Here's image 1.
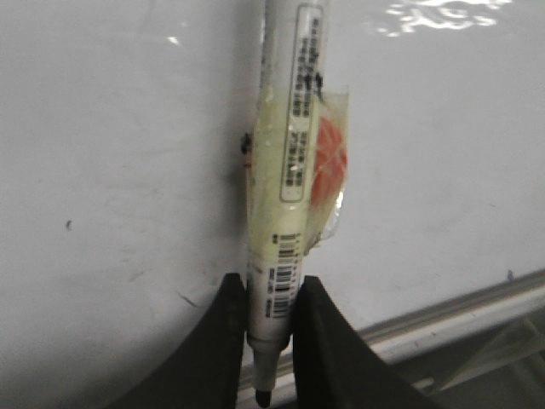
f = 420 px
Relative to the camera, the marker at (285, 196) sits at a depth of 4.0 in.
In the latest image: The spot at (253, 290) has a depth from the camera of 4.4 in.
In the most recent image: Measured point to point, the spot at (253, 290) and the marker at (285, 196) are 1.1 in apart.
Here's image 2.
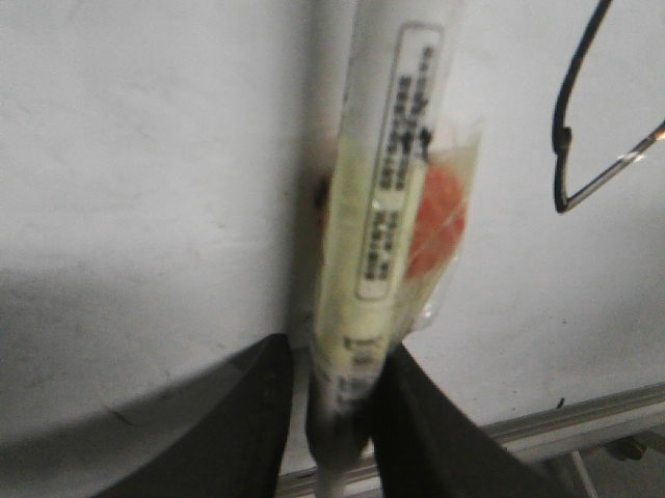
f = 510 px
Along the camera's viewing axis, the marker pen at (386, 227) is 3.3 in out.
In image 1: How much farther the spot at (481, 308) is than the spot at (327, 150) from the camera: 2.9 in.
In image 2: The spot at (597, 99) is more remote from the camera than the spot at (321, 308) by 1.0 in.
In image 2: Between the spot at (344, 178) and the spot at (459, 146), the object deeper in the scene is the spot at (459, 146).
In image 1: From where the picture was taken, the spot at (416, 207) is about 6.5 in away.
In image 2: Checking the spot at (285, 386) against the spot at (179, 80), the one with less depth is the spot at (179, 80).
